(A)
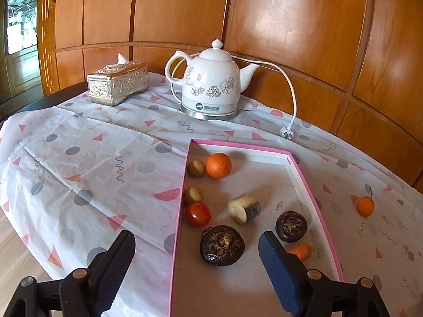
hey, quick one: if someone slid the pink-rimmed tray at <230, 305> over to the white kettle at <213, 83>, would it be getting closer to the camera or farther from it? farther
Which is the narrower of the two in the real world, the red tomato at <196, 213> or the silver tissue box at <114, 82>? red tomato
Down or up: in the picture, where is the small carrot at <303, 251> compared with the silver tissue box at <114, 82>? down
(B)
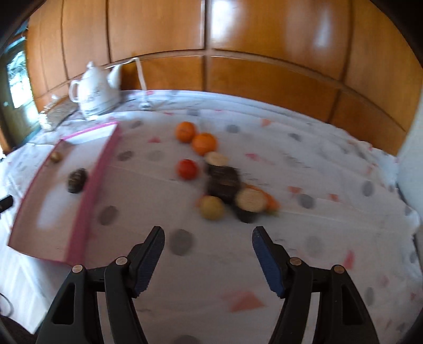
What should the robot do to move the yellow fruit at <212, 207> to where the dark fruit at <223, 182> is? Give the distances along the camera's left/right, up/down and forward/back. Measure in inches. right by 0.6; up by 1.1; forward by 0.7
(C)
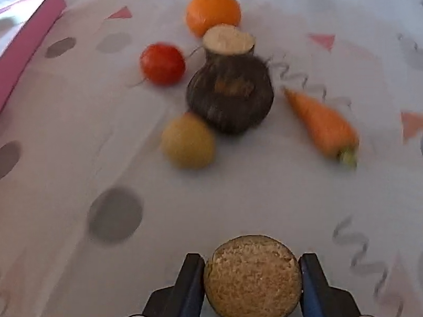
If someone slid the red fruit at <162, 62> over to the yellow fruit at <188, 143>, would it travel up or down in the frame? down
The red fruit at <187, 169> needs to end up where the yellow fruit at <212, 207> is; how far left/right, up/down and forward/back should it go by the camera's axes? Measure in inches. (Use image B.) right by 1.3; down by 1.8; back by 1.5
